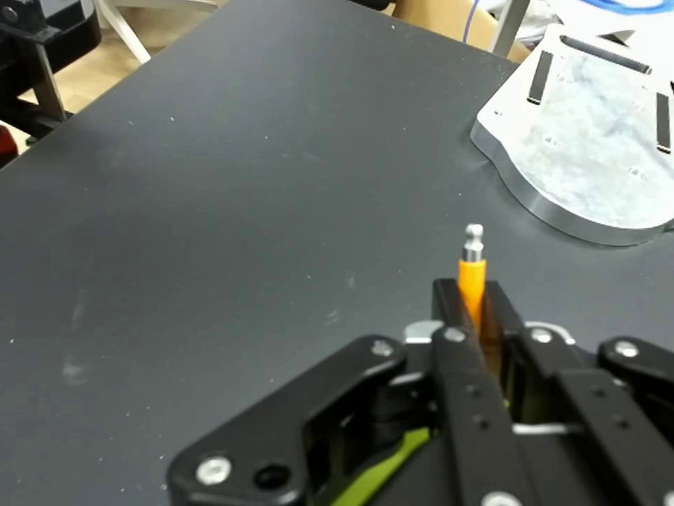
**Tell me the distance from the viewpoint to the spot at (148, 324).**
27.4 cm

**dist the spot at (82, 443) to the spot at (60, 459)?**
1.0 cm

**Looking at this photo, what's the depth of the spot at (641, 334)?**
30.8 cm

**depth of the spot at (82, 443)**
23.4 cm

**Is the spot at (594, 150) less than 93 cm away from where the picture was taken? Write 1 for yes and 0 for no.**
1

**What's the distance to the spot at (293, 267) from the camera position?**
30.7 cm

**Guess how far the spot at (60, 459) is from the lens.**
22.9 cm

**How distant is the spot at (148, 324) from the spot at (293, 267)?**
8.4 cm

